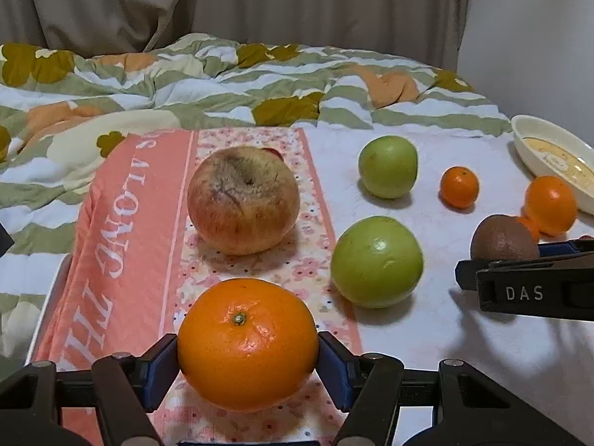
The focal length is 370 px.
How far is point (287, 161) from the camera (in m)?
0.33
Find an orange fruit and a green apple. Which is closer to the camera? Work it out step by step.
Orange fruit: pixel (248, 337), depth: about 12.8 cm
Green apple: pixel (376, 259), depth: about 19.2 cm
Comparison: 12.8 < 19.2
Closer to the camera: orange fruit
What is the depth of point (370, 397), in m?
0.08
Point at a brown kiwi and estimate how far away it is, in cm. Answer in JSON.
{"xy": [499, 237], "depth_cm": 20.1}
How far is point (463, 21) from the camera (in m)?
1.06
